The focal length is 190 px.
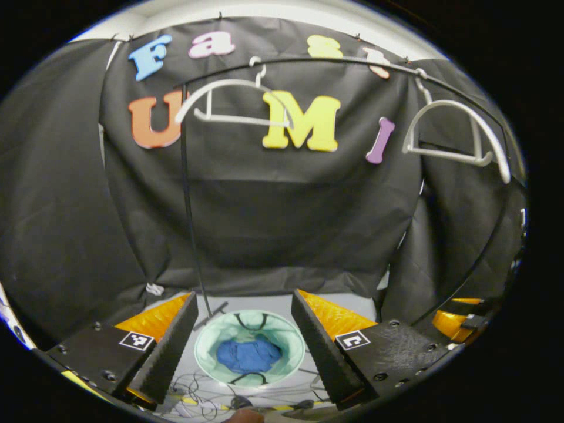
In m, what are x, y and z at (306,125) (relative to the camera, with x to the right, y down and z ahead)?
(0.109, -0.370, 0.649)

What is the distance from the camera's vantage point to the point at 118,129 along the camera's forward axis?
506mm

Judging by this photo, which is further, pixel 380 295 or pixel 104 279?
pixel 380 295

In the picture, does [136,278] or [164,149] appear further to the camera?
[136,278]

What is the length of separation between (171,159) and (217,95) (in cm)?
35.1

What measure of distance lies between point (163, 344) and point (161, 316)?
1.56 inches

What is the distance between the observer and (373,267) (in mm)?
994

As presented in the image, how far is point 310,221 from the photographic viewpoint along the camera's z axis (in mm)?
854

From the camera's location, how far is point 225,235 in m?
0.826

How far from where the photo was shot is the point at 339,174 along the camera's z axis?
0.758 metres

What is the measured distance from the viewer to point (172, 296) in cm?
94.3

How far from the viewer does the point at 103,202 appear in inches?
21.72

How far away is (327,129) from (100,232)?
111.0 cm

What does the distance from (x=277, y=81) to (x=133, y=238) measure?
111.2cm

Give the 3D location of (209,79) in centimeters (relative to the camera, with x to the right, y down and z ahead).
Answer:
(-24.7, -59.8, 52.0)

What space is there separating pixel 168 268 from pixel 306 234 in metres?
0.841

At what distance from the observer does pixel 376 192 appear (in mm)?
834

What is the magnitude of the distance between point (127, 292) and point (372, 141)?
5.207 feet

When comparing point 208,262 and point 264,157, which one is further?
point 208,262

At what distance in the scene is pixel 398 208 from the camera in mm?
866

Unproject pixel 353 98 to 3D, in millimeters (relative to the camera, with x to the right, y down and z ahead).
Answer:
(335, -534, 624)
